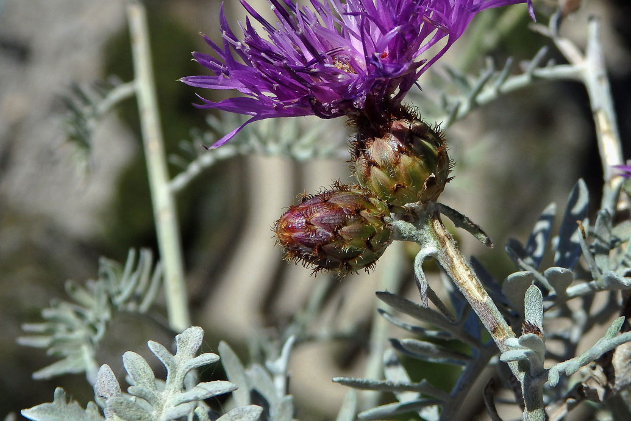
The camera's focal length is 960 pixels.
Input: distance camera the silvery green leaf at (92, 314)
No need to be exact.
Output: Close to 15 cm.
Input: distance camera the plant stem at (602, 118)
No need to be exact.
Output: Close to 14 cm.
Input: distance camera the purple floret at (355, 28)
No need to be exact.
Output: Close to 12 cm.
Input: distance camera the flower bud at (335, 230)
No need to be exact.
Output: Close to 11 cm.
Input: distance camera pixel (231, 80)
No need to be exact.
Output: Close to 12 cm.
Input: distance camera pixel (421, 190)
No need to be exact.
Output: Close to 11 cm.
